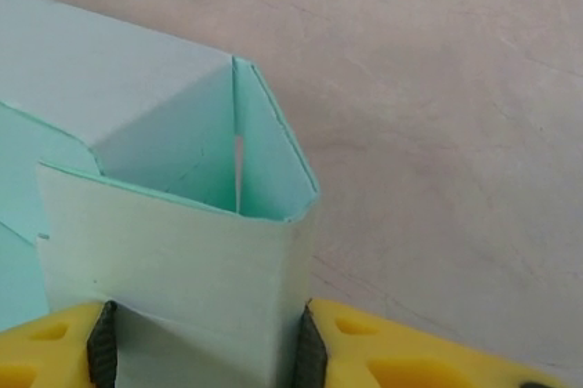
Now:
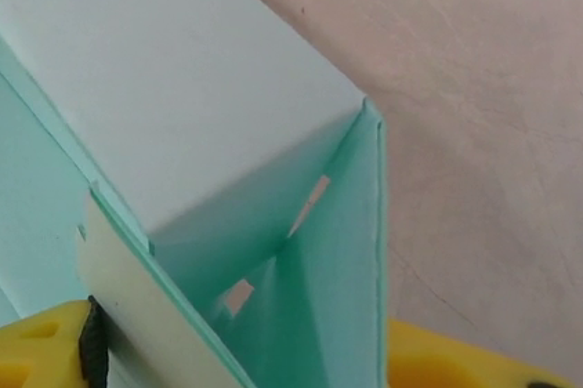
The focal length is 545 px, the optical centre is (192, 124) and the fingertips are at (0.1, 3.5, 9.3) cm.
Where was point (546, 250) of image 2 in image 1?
[501, 249]
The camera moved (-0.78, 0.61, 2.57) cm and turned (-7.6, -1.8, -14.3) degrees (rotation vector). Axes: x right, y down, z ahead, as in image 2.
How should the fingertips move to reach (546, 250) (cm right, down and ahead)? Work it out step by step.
In image 1: (501, 249)
Lens distortion: small
With the camera's turn undone = (501, 249) rotated by (7.6, 1.8, 14.3) degrees = (483, 250)
Shift in x = 483 - 546 = -63 px
Pixels from centre = 483 - 192 = 291 px
Depth = (focal length * move right - pixels from centre * move ahead) / shift = (545 * (-0.78) - 291 * 2.57) / (-63) = (-425.1 - 747.87) / (-63) = -1172.97 / (-63) = 18.6 cm
Right of the camera ≈ 12.2 cm
Down from the camera ≈ 4.4 cm
Offset = (right, down, depth) - fingertips = (12.2, 4.4, 18.6) - (0.1, 3.5, 9.3) = (12.1, 0.9, 9.3) cm
Between the fingers? no
